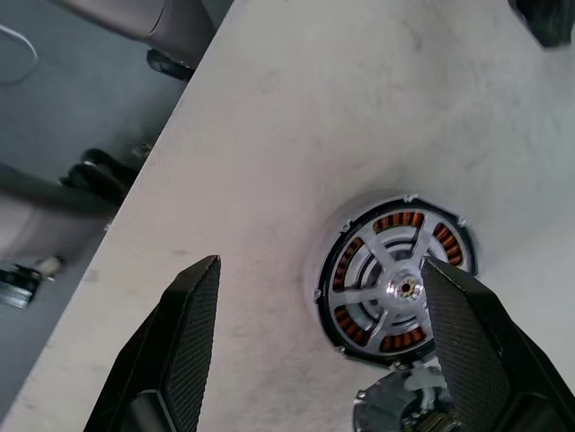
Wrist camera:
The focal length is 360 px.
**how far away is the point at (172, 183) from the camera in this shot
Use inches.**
about 6.7in

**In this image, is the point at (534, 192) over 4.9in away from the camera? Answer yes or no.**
yes

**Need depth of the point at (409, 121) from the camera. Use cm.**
about 19.5cm

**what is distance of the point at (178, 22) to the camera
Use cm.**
about 42.6cm

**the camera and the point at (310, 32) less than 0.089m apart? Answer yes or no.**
no

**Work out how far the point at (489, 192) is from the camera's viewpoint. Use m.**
about 0.214m

